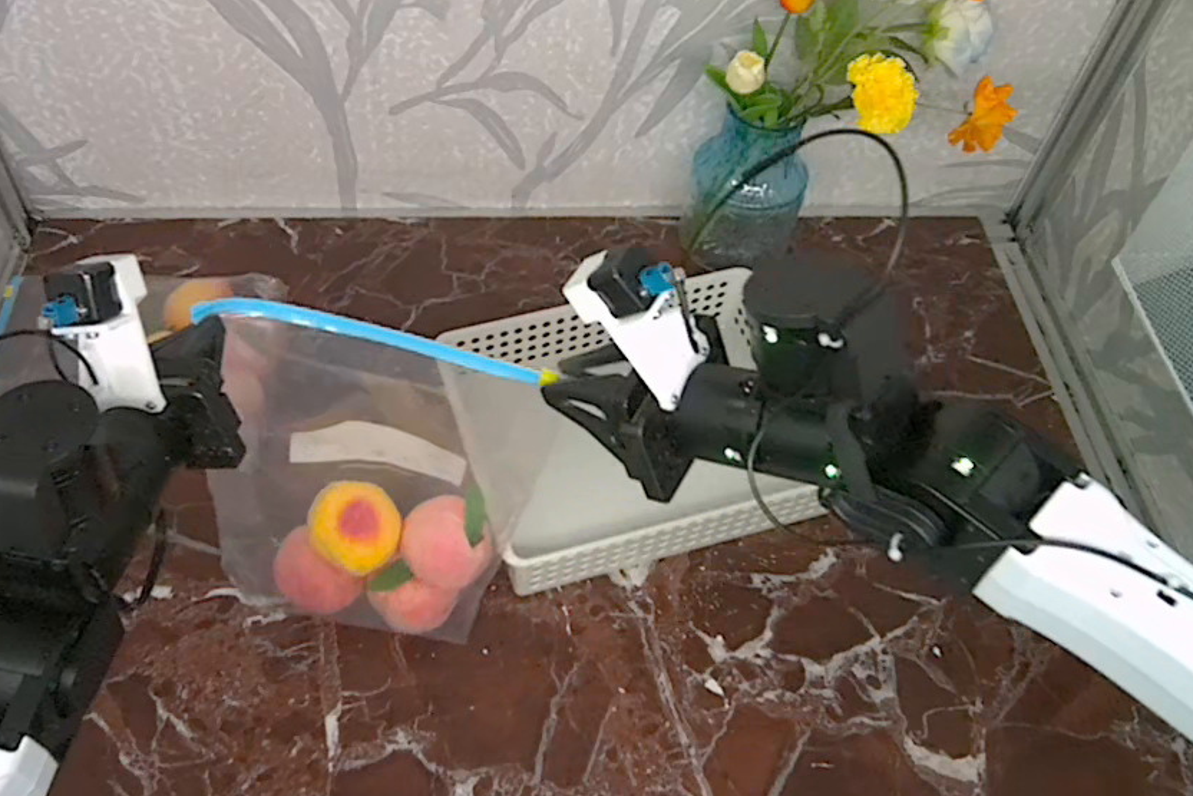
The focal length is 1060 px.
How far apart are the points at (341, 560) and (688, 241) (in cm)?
56.0
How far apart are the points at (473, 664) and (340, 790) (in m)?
0.145
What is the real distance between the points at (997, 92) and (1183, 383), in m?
0.288
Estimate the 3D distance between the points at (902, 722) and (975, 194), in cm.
66.8
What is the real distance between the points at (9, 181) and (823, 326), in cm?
100.0
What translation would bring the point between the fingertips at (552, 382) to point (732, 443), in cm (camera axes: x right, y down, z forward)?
9.1, 2.7, -10.4
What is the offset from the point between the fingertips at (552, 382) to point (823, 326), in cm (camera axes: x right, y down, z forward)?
11.5, -3.9, -18.4
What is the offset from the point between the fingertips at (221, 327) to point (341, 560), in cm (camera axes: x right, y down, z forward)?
6.6, 18.4, 11.7
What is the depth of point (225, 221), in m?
1.243
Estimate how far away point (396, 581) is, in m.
0.857
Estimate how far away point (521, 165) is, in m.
1.226
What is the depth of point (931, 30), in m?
1.048
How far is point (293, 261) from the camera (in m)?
1.200
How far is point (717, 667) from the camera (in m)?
0.896
